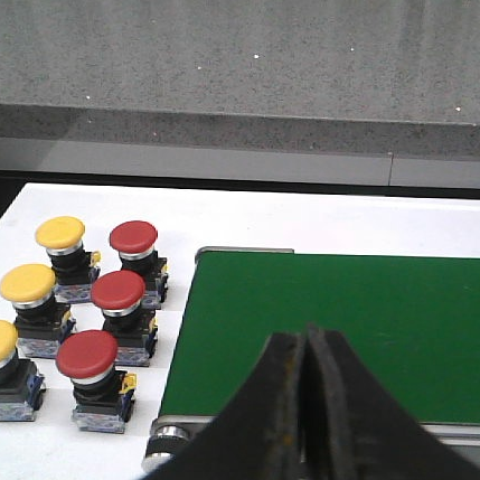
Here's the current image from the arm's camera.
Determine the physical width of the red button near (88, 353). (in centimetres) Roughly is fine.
Something like 4 cm.

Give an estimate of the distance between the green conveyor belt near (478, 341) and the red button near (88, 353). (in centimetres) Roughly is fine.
~26 cm

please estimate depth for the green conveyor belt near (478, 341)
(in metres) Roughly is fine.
It's roughly 0.37 m from the lens.

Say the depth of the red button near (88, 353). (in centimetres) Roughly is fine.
It's roughly 36 cm from the lens.

